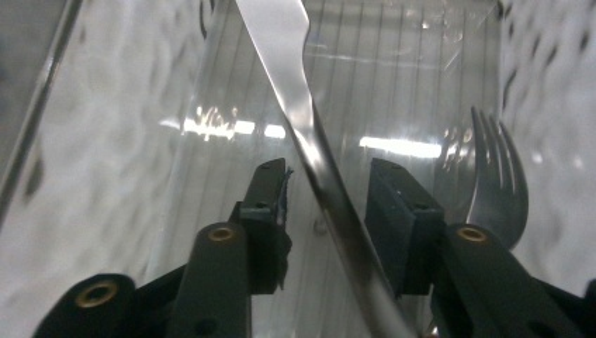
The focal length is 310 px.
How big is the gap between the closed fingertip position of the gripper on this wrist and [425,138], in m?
0.060

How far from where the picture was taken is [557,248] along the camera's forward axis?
0.096 m

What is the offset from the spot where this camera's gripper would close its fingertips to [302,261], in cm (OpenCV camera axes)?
(-0.7, 3.4, 2.1)

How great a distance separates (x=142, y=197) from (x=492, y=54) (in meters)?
0.172

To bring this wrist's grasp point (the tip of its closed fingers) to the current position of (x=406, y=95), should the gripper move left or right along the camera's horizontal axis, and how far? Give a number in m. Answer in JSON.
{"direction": "right", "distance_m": 0.043}

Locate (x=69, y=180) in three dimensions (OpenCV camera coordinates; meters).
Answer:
(-0.068, 0.004, 0.091)

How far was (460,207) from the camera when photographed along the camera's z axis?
5.15 inches

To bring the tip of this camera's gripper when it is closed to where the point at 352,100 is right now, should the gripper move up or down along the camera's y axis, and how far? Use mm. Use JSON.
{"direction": "up", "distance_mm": 39}

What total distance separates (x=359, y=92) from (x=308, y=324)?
10.7cm

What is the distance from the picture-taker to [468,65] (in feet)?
0.476

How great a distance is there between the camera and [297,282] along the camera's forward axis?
0.132 metres

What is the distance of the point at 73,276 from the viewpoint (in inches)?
3.79

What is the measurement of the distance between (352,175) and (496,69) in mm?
85

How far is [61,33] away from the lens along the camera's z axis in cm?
8.4

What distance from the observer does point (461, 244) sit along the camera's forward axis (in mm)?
67

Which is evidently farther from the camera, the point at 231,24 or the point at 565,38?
the point at 231,24

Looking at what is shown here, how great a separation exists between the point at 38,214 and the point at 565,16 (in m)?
0.179

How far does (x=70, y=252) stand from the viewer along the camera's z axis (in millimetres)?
94

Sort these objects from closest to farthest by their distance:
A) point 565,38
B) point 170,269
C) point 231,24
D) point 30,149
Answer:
point 30,149, point 565,38, point 170,269, point 231,24

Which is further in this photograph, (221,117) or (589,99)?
(221,117)

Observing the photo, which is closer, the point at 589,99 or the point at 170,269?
the point at 589,99

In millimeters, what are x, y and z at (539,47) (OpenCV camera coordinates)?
(95, -48, 119)

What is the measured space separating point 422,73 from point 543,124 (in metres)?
0.055

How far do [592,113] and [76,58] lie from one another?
151 mm

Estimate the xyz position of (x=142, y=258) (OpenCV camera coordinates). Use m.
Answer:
(-0.067, 0.039, 0.132)

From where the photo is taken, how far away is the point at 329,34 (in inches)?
6.12

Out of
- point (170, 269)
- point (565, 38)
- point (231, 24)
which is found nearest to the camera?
point (565, 38)
